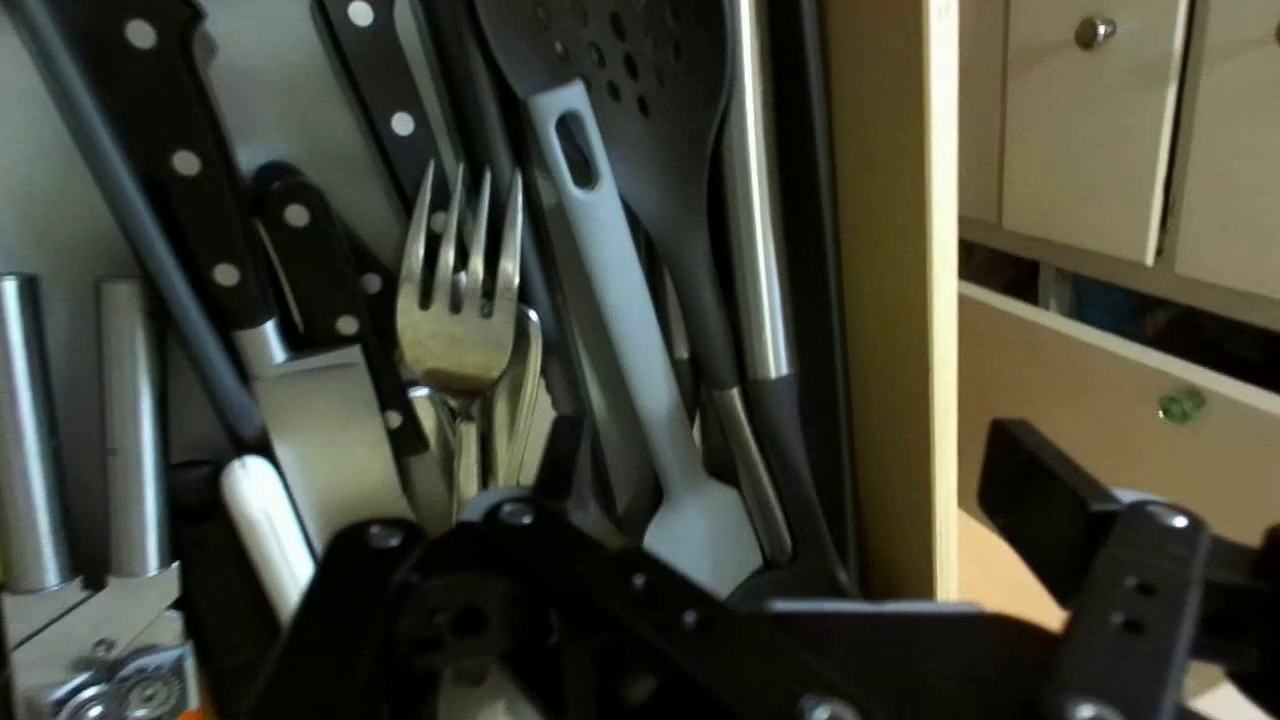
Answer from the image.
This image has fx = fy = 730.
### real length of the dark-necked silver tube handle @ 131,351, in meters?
0.098

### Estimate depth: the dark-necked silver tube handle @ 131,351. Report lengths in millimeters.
233

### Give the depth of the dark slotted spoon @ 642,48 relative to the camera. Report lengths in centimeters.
24.0

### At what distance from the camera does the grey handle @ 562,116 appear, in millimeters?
240

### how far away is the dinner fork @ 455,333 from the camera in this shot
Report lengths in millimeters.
247

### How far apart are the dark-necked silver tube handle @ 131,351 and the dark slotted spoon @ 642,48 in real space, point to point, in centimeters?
19.0

